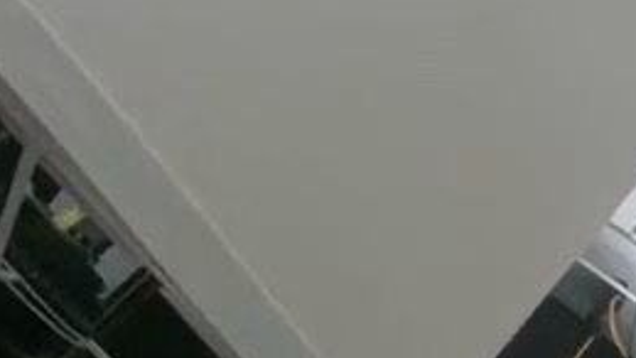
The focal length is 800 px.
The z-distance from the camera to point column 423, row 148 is 222 mm.
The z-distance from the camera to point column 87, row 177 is 185 mm.
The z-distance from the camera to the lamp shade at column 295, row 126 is 206 mm.
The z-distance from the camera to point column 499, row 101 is 234 mm.
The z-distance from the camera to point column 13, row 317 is 275 mm.
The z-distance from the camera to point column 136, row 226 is 184 mm.
